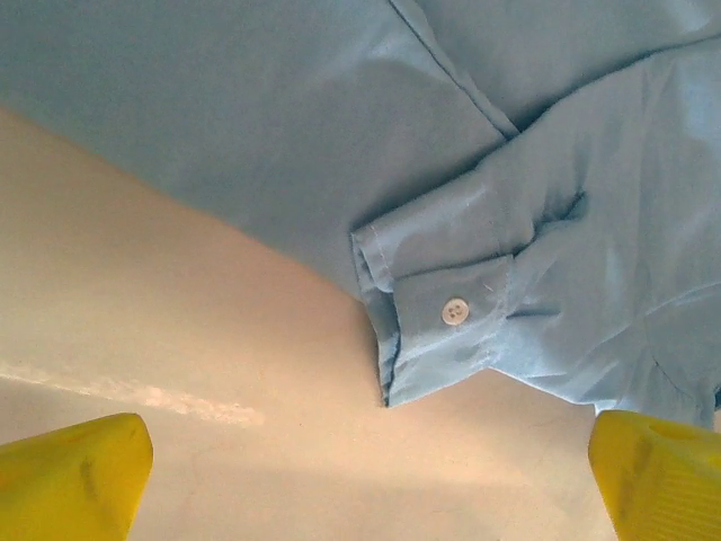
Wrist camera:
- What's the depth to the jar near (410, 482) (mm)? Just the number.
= not in this picture
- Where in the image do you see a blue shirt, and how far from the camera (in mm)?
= (258, 124), 136 mm
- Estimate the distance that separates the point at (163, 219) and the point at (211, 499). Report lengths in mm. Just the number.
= 118
